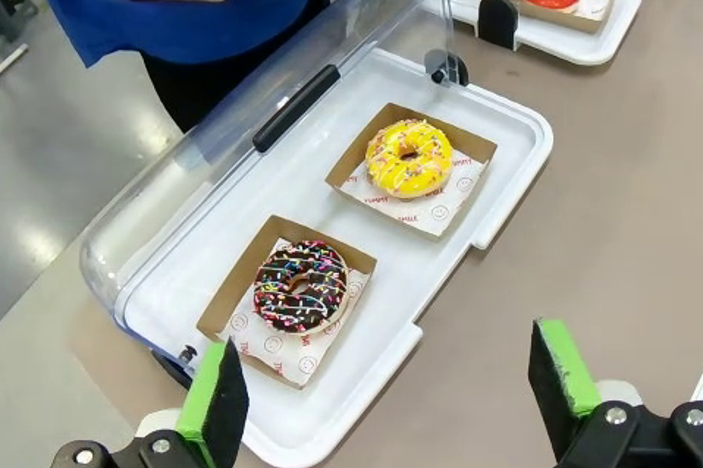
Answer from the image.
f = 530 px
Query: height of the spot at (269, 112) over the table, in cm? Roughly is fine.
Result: 19
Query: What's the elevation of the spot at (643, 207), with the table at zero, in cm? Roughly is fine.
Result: 0
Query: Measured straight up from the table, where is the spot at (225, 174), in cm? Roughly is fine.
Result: 19
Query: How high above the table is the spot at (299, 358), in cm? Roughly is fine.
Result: 2
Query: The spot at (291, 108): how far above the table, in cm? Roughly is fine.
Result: 20
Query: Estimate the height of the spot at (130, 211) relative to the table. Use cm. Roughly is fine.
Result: 18
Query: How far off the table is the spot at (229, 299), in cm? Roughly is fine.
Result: 2
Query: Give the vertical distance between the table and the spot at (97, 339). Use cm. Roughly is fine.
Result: 0
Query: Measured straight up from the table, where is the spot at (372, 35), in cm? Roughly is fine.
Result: 19
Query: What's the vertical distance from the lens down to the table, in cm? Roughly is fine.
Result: 49
